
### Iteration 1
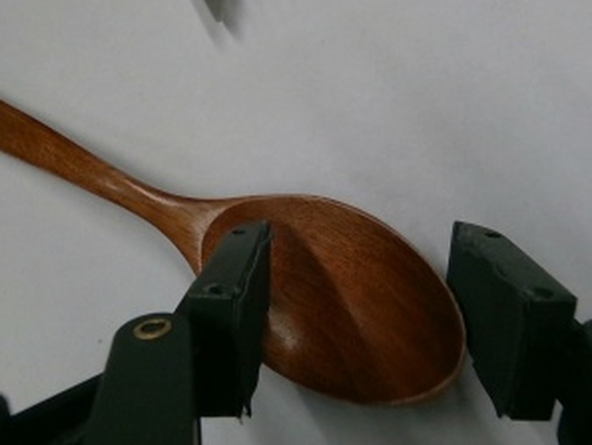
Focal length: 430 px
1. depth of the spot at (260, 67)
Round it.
approximately 0.14 meters
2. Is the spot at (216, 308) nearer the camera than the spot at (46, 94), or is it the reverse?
the spot at (216, 308)
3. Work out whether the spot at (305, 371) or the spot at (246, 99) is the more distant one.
the spot at (246, 99)

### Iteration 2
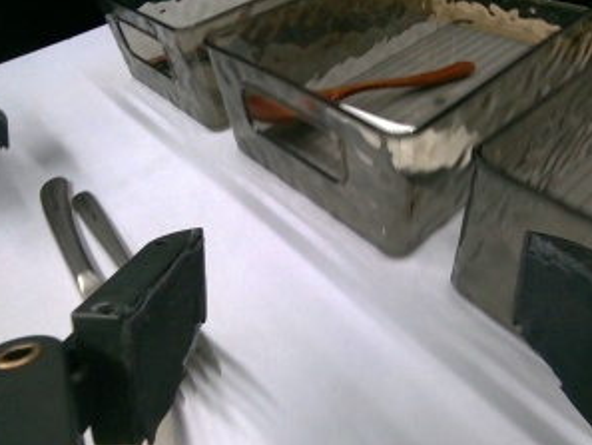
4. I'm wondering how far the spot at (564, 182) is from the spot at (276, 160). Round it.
approximately 0.16 meters
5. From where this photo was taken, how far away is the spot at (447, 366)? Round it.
approximately 0.18 meters
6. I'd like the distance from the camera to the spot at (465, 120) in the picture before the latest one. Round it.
approximately 0.12 meters

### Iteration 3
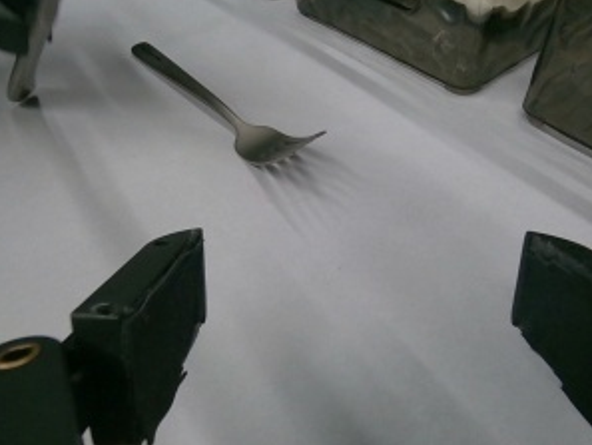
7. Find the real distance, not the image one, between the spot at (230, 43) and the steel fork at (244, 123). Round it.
approximately 0.09 meters

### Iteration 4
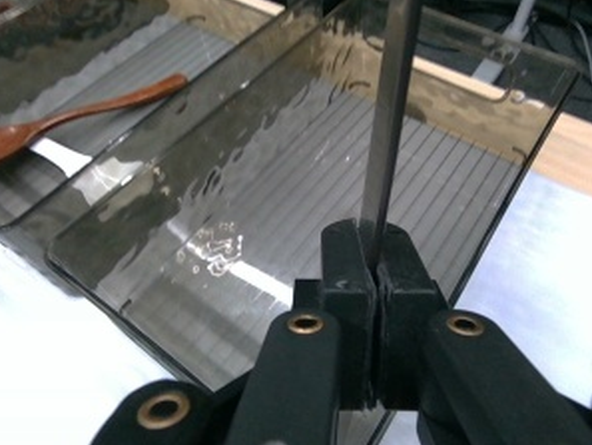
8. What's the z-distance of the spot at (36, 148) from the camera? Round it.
approximately 0.31 meters

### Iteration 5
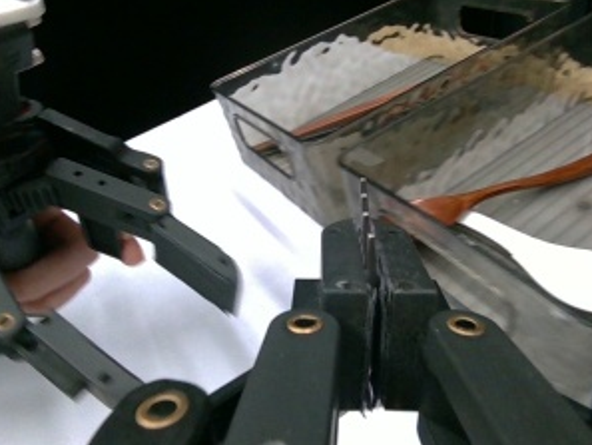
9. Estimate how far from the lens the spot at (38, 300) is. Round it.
approximately 0.21 meters
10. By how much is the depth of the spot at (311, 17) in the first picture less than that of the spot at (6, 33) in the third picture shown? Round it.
0.04 meters
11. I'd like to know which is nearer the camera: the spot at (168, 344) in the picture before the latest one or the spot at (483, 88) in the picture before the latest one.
the spot at (168, 344) in the picture before the latest one
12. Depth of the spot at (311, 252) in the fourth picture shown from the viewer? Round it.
approximately 0.27 meters
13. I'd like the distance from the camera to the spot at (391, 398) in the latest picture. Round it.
approximately 0.08 meters
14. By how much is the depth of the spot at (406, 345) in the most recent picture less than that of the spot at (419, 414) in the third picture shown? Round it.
0.05 meters
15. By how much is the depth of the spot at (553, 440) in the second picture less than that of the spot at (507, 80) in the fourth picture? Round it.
0.12 meters
